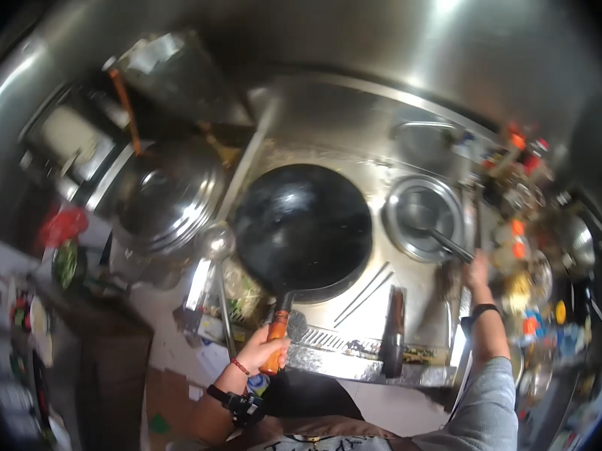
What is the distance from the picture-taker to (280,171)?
25.85 inches

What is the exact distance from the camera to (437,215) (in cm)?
72.7

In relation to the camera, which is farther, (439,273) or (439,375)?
(439,273)

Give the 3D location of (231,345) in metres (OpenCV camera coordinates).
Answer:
(-0.181, 0.313, 0.529)

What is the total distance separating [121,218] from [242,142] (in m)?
0.673

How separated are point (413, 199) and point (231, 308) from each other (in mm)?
705

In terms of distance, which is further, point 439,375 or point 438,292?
point 438,292

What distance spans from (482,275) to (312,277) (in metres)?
0.449

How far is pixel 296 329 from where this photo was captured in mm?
603

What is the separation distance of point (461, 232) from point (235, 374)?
0.800 m

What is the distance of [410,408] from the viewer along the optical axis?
0.707 metres

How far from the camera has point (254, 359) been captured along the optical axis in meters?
0.384

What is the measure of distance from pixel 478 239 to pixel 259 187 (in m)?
0.745

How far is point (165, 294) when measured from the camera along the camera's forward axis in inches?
50.87

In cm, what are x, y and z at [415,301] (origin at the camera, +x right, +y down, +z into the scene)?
(34.8, 22.8, 61.6)

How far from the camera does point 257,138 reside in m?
0.824

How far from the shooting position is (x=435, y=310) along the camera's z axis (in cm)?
62.9

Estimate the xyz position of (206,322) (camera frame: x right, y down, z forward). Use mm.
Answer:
(-269, 275, 583)

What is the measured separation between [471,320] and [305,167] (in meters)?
0.603

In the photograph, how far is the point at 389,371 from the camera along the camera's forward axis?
0.512 meters
